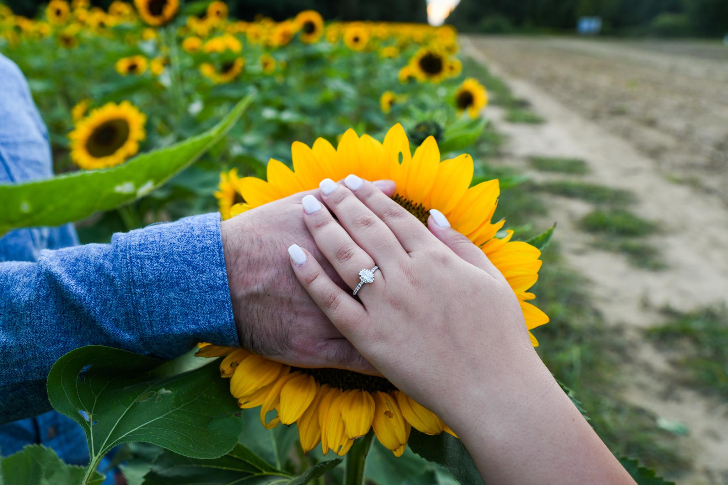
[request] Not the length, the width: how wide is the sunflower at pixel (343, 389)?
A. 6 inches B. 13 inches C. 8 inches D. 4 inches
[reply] C. 8 inches
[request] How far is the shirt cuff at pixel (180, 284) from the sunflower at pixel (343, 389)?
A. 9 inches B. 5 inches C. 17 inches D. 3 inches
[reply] B. 5 inches
